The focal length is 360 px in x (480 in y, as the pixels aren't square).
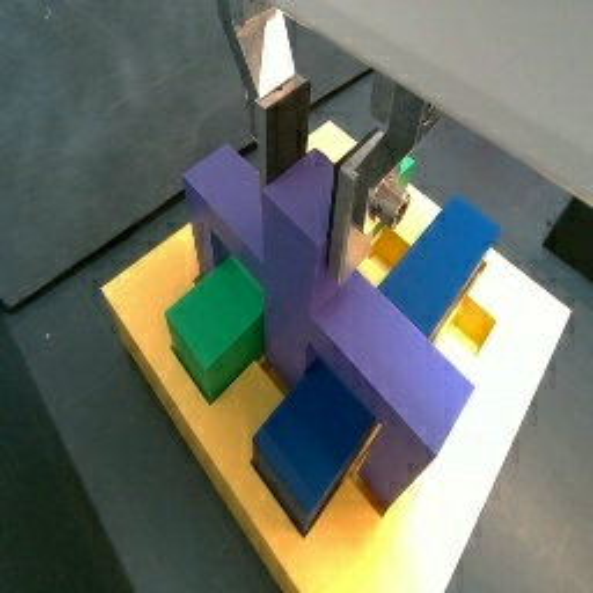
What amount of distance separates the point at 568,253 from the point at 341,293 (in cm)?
31.2

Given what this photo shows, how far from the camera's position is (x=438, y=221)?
0.247m

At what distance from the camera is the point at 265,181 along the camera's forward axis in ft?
0.468

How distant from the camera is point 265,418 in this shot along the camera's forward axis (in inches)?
7.91

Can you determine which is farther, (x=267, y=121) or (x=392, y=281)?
(x=392, y=281)

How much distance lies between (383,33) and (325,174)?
0.075 meters

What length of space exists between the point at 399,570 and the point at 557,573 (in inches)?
5.09

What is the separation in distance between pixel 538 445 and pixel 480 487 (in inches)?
4.21

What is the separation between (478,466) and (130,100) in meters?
0.342

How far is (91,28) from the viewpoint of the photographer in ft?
0.994

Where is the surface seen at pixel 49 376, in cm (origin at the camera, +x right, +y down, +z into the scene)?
(-17.4, 4.2, 26.1)

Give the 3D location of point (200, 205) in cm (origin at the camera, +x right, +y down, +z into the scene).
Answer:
(-4.8, -3.8, 19.3)

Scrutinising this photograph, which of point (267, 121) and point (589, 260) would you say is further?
point (589, 260)

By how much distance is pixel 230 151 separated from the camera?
202 mm

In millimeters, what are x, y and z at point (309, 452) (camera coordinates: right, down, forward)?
(9, 53, 166)

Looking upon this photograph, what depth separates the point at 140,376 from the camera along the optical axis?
265 mm

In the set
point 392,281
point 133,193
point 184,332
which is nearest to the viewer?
point 184,332

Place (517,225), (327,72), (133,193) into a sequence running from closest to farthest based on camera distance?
(133,193), (517,225), (327,72)

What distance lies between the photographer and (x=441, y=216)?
250mm

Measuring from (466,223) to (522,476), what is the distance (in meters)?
0.138

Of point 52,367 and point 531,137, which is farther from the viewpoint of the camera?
point 52,367

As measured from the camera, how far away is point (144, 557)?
0.211m

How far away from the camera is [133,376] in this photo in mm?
265
